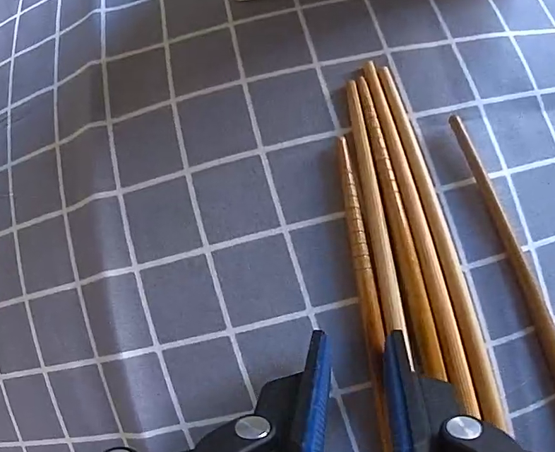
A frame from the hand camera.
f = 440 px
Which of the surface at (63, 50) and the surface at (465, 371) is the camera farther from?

The surface at (63, 50)

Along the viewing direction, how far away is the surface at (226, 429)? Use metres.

About 0.08 meters

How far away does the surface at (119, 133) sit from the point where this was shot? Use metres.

About 0.15 meters

